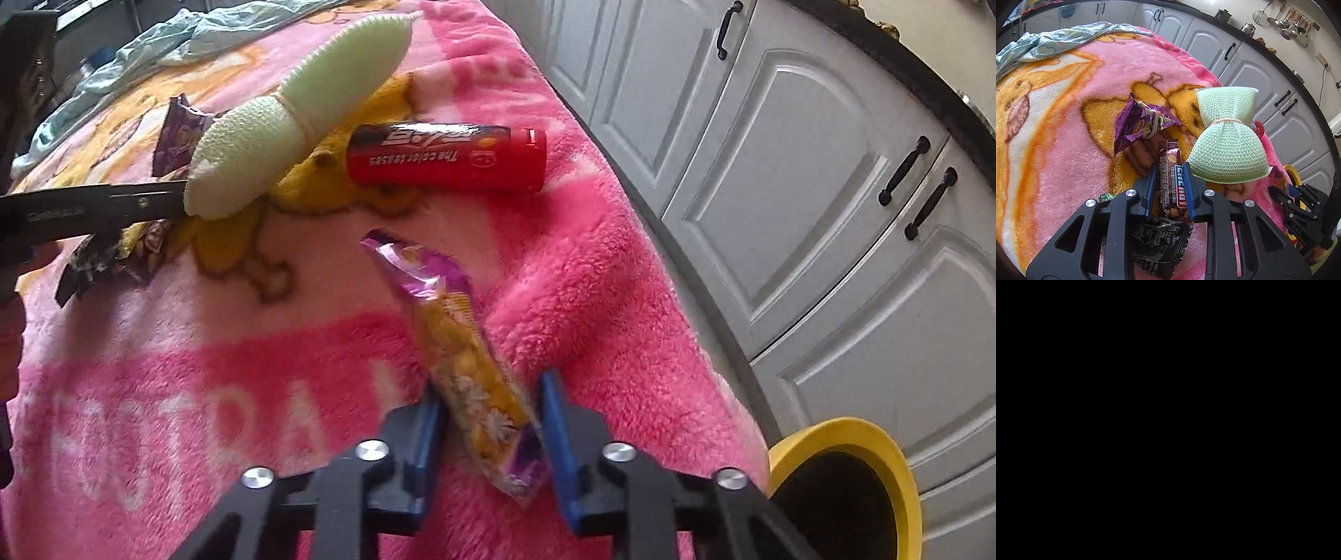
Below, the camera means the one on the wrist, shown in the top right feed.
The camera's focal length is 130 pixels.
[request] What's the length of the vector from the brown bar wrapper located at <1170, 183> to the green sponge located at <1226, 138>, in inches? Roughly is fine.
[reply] 3
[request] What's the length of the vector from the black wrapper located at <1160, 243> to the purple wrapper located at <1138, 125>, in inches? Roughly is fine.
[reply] 4
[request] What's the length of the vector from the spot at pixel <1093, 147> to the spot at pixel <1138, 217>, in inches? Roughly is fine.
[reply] 3
